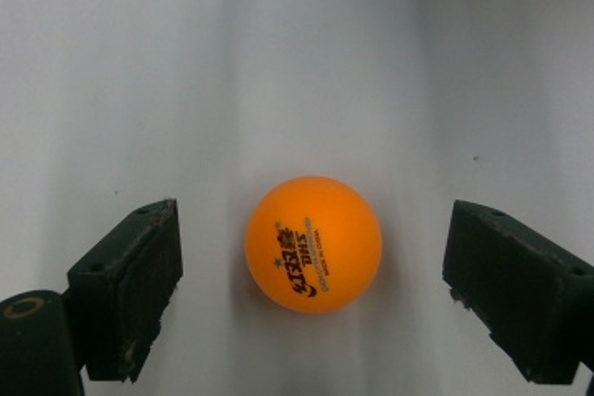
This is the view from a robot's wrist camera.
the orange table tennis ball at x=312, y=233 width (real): 0.04 m
